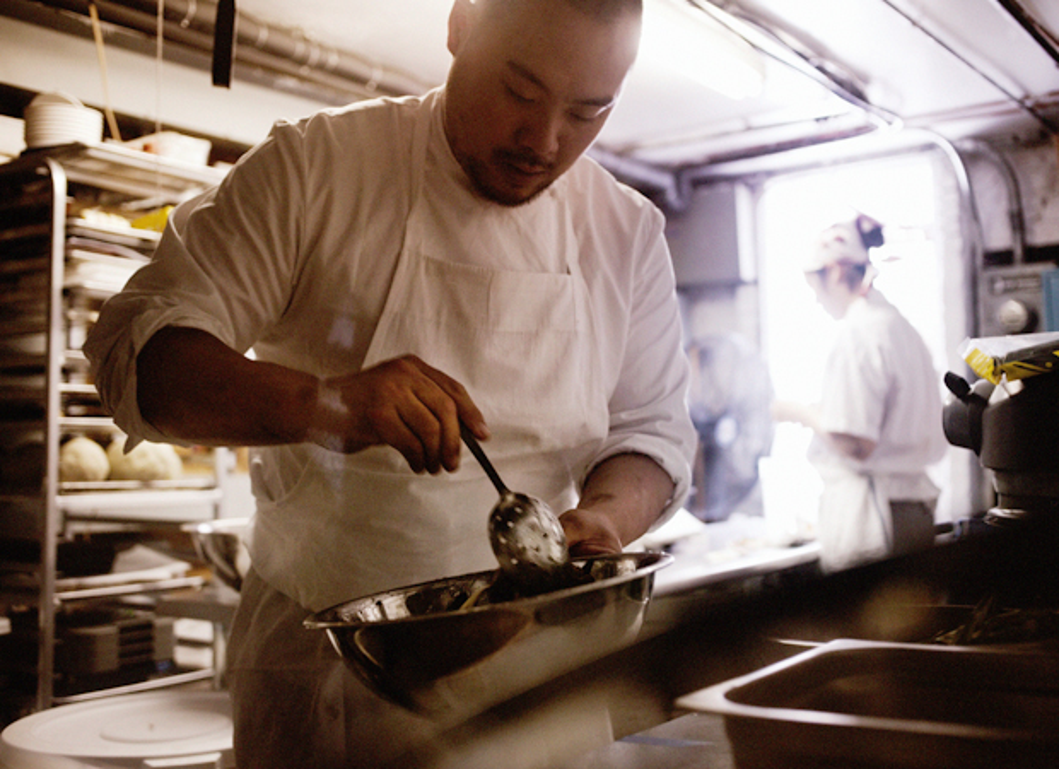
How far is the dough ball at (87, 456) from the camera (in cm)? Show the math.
Edges: (58, 461), (108, 461)
Real size ≈ 15.2 cm
Size in the image = 108 - 58 = 50 px
Focal length ≈ 980 px
Distance = focal length × real size / size in the image = 980 × 15.2 / 50 = 297.9 cm
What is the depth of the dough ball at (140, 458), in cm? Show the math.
Edges: (107, 457), (180, 459)
Real size ≈ 23.8 cm
Size in the image = √((180 - 107)² + (459 - 457)²) = 73 px
Distance = focal length × real size / size in the image = 980 × 23.8 / 73 = 319.5 cm
